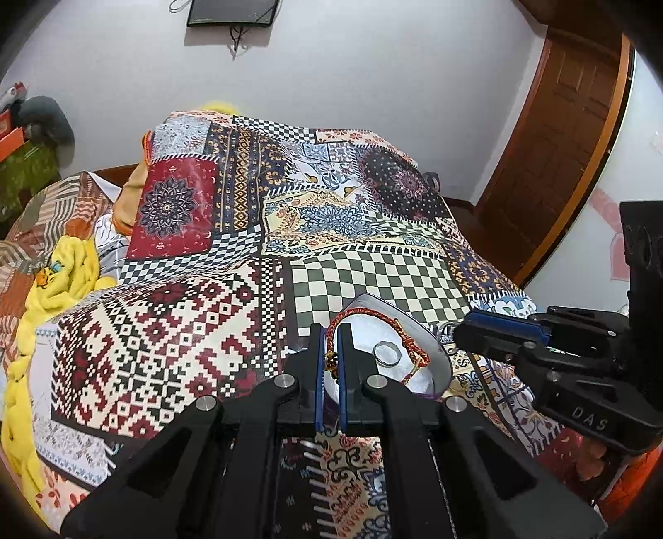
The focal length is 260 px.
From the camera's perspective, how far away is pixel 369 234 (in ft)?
1.174

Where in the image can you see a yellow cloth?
(54, 286)

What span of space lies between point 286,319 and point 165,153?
1.440ft

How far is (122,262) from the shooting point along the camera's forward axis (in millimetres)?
329

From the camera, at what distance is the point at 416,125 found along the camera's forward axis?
1.385 metres

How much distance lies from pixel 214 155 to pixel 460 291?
1.612ft

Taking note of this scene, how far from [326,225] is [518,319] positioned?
306 mm

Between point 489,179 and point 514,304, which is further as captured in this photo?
point 489,179

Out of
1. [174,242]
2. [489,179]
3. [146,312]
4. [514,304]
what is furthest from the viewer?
[489,179]

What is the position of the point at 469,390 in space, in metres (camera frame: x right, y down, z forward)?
(0.127, 0.114, 0.190)

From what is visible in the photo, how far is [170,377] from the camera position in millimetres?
140

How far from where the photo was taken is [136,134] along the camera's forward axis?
89.0cm

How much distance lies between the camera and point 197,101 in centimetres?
92.7

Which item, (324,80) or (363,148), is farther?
(324,80)

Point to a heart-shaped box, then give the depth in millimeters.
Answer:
(440,358), 171 millimeters

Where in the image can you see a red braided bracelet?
[373, 311]

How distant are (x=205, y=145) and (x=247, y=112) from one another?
866mm

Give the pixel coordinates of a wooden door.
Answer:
[560, 145]

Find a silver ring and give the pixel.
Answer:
(388, 355)

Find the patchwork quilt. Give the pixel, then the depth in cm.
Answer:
[373, 273], 26.3 cm

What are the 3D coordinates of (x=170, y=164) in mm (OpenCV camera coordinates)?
(-310, -196, 387)

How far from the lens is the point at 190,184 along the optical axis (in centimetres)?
39.7

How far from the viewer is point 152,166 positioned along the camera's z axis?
385 millimetres
